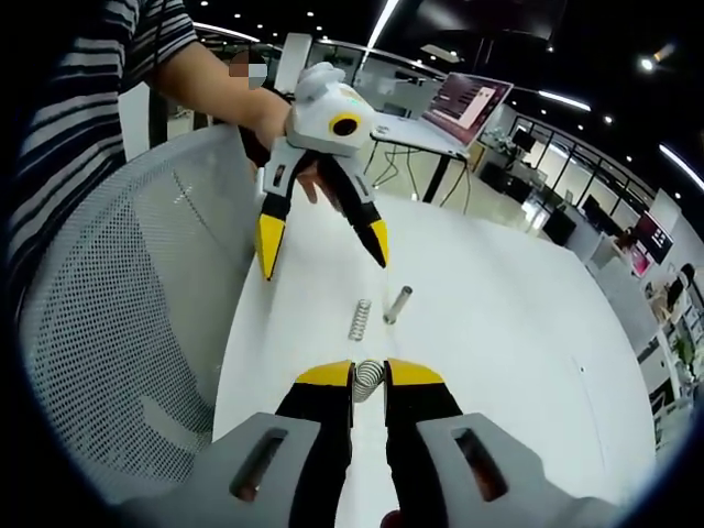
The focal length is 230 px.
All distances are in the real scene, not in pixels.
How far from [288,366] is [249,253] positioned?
18.5 centimetres

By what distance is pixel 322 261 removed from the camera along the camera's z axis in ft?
1.072

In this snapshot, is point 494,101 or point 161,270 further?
point 494,101

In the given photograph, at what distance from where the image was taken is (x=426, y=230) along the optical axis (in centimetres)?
46.9

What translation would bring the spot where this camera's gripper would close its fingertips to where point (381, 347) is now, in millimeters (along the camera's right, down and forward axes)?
(18, 34, 122)

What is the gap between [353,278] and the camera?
316 millimetres

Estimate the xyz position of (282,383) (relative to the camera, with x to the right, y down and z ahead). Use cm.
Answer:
(-7.4, 11.5, 18.9)

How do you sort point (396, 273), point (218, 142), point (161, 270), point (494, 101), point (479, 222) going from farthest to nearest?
point (479, 222) > point (494, 101) > point (396, 273) > point (218, 142) > point (161, 270)

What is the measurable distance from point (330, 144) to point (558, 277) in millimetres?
709

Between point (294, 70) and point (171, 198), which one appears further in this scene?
point (294, 70)

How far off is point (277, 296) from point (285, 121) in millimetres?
195

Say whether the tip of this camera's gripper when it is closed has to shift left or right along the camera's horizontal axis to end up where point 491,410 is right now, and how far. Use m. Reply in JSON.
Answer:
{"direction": "right", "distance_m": 0.151}

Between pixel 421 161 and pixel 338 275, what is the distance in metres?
3.753

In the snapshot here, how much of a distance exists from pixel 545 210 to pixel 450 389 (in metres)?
5.179

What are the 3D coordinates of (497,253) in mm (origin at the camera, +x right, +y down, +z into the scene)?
(326, -19, 490)

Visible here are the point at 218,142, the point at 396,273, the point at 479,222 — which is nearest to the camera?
the point at 218,142

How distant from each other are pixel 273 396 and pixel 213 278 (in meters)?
0.153

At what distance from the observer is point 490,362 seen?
0.259 metres

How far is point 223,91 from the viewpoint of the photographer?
0.181 meters

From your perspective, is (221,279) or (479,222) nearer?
(221,279)

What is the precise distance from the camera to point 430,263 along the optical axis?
386 mm

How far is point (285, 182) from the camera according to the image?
18.5 centimetres

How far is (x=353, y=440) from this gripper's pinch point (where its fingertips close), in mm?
105

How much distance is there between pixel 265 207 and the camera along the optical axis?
17.0 cm

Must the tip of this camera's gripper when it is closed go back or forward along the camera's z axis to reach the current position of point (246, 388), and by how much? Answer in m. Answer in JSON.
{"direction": "forward", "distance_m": 0.048}

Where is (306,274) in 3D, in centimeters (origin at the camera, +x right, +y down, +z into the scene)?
(-7.2, 1.7, 30.0)

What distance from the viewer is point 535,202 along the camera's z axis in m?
3.861
